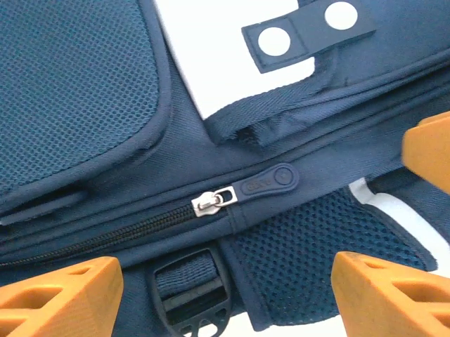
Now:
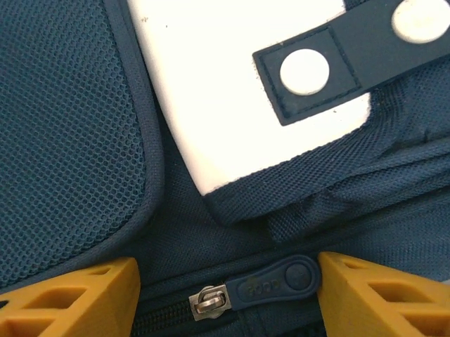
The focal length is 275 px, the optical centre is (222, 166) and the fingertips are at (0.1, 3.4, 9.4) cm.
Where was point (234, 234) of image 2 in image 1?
[227, 152]
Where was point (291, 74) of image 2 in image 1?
[265, 42]
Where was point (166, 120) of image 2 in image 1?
[177, 68]
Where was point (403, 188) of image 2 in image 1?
[334, 113]
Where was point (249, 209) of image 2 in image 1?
[241, 120]
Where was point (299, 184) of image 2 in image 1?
[274, 104]
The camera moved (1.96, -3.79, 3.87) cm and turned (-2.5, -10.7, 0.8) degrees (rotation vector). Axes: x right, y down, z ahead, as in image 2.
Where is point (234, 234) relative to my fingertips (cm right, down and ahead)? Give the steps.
Same point in image 1: (227, 152)
Lens distortion: small
Corrected for the turn = (227, 152) rotated by (2.5, 10.7, -0.8) degrees = (279, 139)
Shift in y = 139 - 234 = -95 px
Pixels from centre = 139 - 166 = -27 px
Depth = (focal length * move down - pixels from centre * move ahead) / shift = (275 * (-3.79) - (-27) * 3.87) / (-95) = (-1042.25 - (-104.49)) / (-95) = -937.76 / (-95) = 9.9 cm
Right of the camera = (x - centre x) * depth / focal length = (234 - 222) * 9.9 / 275 = 0.4 cm
Down from the camera = (y - centre y) * depth / focal length = (234 - 166) * 9.9 / 275 = 2.4 cm
Offset = (right, down, depth) - fingertips = (0.4, 2.4, 9.9) - (0.1, 3.4, 9.4) = (0.3, -1.0, 0.5) cm
Between the fingers? maybe
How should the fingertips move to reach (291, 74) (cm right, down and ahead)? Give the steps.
Same point in image 1: (265, 42)
Lens distortion: small
Corrected for the turn = (265, 42) rotated by (2.5, 10.7, -0.8) degrees = (319, 20)
Shift in y = 20 - 74 = -54 px
Pixels from centre = 20 - 166 = -146 px
Depth = (focal length * move down - pixels from centre * move ahead) / shift = (275 * (-3.79) - (-146) * 3.87) / (-54) = (-1042.25 - (-565.02)) / (-54) = -477.23 / (-54) = 8.8 cm
Right of the camera = (x - centre x) * depth / focal length = (291 - 222) * 8.8 / 275 = 2.2 cm
Down from the camera = (y - centre y) * depth / focal length = (74 - 166) * 8.8 / 275 = -2.9 cm
Offset = (right, down, depth) - fingertips = (2.2, -2.9, 8.8) - (0.1, 3.4, 9.4) = (2.1, -6.3, -0.6) cm
Between the fingers? no
